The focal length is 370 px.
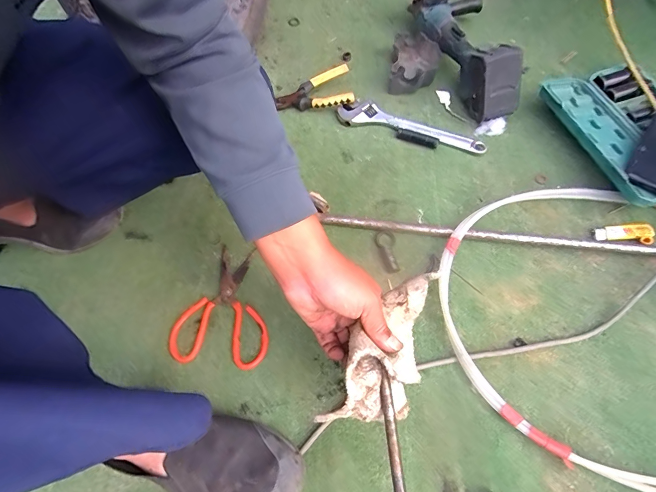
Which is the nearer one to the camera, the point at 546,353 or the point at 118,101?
the point at 118,101

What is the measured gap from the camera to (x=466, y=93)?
737mm

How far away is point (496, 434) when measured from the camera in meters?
0.465

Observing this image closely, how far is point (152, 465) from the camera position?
41.9 cm

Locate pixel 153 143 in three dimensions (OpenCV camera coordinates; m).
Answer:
(-0.214, -0.125, 0.454)

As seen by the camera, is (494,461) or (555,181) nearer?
(494,461)

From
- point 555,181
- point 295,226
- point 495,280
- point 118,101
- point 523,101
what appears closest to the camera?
point 295,226

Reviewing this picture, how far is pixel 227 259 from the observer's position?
1.972 feet

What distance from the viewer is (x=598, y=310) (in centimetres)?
53.6

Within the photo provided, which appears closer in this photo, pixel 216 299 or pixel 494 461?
pixel 494 461

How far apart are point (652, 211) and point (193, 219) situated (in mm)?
761

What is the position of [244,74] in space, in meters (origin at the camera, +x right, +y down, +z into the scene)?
(-0.079, -0.160, 0.347)

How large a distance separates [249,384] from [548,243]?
1.635ft

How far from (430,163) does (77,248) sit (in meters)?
0.627

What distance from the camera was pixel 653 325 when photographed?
0.511 meters

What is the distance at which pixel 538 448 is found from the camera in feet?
1.500

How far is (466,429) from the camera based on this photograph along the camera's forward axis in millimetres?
471

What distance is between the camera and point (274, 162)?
1.146ft

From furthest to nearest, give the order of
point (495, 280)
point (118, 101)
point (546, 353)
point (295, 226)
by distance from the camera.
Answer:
1. point (495, 280)
2. point (546, 353)
3. point (118, 101)
4. point (295, 226)

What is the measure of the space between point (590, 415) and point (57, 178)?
2.464 ft

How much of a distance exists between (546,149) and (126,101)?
0.701 meters

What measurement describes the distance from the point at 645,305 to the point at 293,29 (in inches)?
36.95

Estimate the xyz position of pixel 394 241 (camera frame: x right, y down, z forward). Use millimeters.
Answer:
(108, -8, 597)
